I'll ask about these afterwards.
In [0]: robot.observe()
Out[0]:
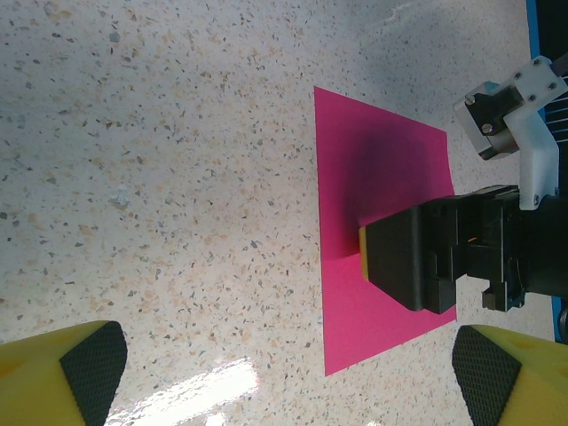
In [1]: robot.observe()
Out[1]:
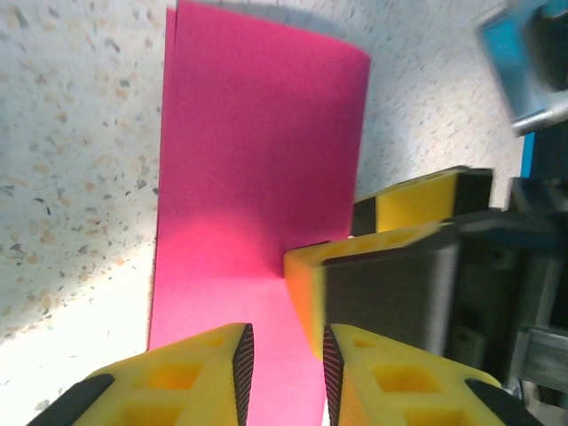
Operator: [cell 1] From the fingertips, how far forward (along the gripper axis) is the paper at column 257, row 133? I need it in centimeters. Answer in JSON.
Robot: {"estimate_cm": 6.9}
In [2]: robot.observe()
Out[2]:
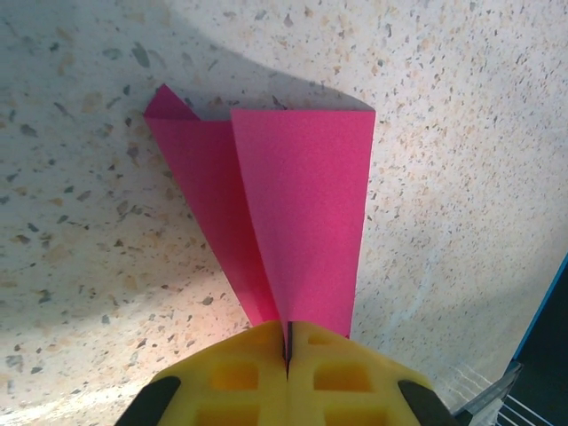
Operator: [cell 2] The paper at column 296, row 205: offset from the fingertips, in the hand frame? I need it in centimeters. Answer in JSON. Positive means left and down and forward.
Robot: {"left_cm": -0.2, "down_cm": -2.3, "forward_cm": 3.6}
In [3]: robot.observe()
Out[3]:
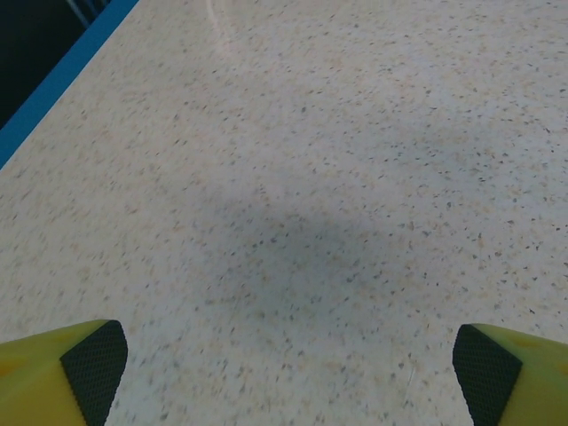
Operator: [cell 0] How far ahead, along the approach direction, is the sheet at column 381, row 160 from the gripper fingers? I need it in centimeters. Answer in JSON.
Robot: {"estimate_cm": 19.8}
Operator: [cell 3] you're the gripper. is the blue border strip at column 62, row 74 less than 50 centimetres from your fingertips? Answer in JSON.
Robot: {"estimate": true}
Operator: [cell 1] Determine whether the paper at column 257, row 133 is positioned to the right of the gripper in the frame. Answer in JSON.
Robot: {"estimate": false}
